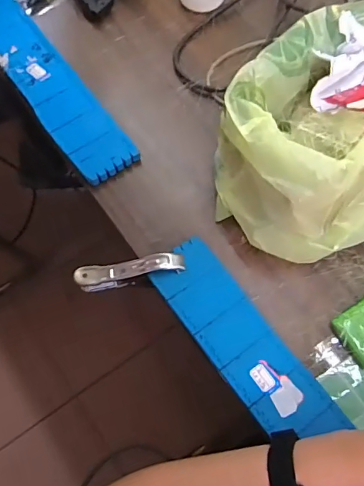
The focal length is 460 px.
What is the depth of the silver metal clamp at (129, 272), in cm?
49.6
